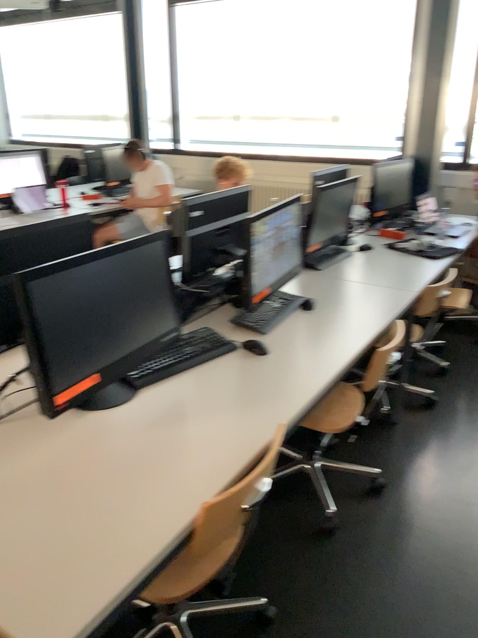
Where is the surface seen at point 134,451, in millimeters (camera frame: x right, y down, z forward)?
(-267, 359, 1368)

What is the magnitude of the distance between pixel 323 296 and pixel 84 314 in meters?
1.36

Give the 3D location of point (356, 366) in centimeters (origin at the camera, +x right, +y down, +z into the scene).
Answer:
(42, 19, 187)

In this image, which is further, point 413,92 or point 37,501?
point 413,92

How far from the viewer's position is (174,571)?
136 centimetres

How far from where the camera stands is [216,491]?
122cm

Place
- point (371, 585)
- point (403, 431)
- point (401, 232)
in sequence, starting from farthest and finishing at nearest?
point (401, 232) > point (403, 431) > point (371, 585)

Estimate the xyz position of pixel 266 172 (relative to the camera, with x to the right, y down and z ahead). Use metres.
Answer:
(0.18, -0.87, 3.30)

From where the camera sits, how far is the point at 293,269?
2424 mm

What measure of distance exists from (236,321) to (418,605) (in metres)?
1.20

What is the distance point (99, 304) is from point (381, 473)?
5.17ft

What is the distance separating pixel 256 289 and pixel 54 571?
1.32 meters

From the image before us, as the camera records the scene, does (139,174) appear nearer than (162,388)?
No

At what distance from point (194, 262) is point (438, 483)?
4.96ft

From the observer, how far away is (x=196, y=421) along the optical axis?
1506 millimetres

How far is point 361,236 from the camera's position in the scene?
11.5ft

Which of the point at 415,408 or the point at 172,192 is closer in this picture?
the point at 415,408

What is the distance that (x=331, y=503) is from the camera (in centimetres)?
215

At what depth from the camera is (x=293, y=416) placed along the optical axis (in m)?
1.52

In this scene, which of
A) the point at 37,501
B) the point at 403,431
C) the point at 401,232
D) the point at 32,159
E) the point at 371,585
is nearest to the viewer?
the point at 37,501

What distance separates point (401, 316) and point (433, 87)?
2.86 metres

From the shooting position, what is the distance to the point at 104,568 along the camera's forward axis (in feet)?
3.36

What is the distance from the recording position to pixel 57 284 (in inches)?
54.0
